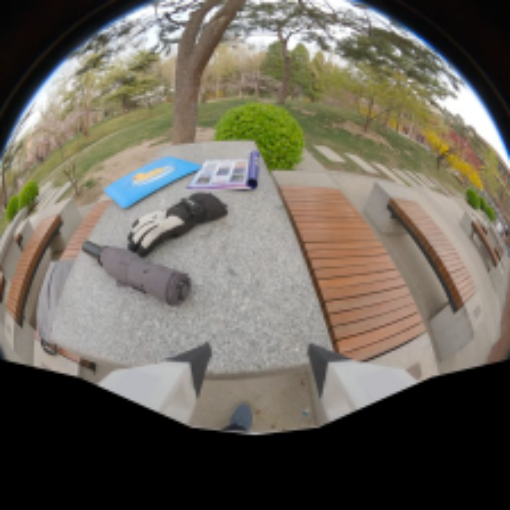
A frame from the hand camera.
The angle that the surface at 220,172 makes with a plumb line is 88°.
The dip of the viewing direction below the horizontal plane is 47°.
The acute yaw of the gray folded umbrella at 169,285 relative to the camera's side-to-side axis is 18°.
